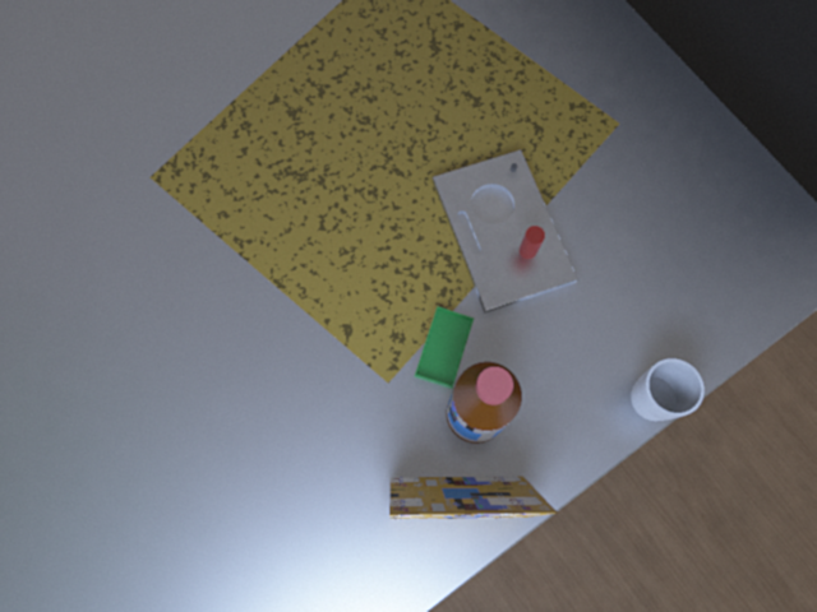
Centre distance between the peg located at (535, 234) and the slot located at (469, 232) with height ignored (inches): 2.7 inches
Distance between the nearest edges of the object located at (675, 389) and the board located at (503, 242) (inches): 4.8 inches
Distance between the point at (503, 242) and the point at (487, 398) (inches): 9.8 inches
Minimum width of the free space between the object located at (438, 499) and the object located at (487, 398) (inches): 1.3 inches
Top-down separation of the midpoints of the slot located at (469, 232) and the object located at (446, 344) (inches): 5.2 inches
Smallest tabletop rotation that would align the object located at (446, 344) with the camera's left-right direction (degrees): 72 degrees
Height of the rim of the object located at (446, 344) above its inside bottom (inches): 0.3 inches
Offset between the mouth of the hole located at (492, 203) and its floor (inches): 0.3 inches
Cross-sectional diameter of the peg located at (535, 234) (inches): 0.8 inches
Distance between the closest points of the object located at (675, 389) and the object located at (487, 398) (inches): 5.1 inches
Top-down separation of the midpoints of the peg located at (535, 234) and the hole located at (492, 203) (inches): 2.6 inches
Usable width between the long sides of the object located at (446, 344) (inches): 1.5 inches
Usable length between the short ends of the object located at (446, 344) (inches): 3.0 inches
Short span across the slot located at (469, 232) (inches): 0.4 inches
